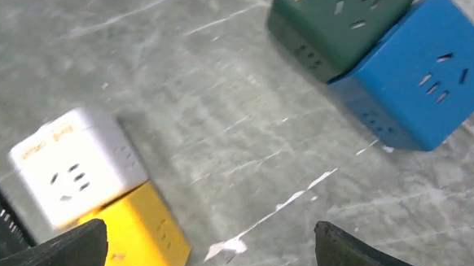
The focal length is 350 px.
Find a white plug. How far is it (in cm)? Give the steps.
Position in the image: (76, 160)
Endpoints: (28, 190), (126, 136)
Size in the image = sqrt((126 - 28)**2 + (190 - 136)**2) = 112 px
True size ~ 7.1 cm
Depth = focal length * true size / size in the image = 350 * 7.1 / 112 = 22.2 cm
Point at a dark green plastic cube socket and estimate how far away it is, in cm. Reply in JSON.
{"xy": [327, 24], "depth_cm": 18.6}
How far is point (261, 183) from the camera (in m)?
0.254
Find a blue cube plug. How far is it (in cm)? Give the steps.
Position in the image: (433, 69)
Endpoints: (384, 37), (462, 121)
Size in the image = sqrt((462 - 384)**2 + (121 - 37)**2) = 115 px
True size ~ 5.9 cm
Depth = focal length * true size / size in the image = 350 * 5.9 / 115 = 18.0 cm
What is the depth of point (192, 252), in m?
0.263
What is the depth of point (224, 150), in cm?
25.6
